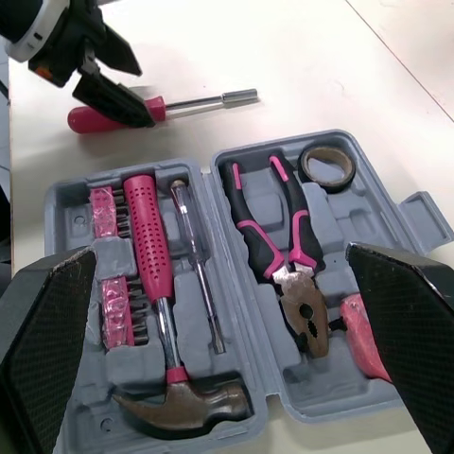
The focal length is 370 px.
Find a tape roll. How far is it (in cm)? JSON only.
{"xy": [324, 153], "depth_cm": 29.6}
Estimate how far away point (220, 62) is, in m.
0.374
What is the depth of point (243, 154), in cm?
29.4
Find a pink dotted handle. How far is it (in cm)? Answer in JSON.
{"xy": [149, 243], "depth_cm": 25.5}
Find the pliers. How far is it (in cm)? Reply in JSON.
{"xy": [301, 300], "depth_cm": 23.2}
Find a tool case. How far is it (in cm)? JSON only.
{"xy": [320, 390], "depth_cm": 20.7}
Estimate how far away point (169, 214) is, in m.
0.276
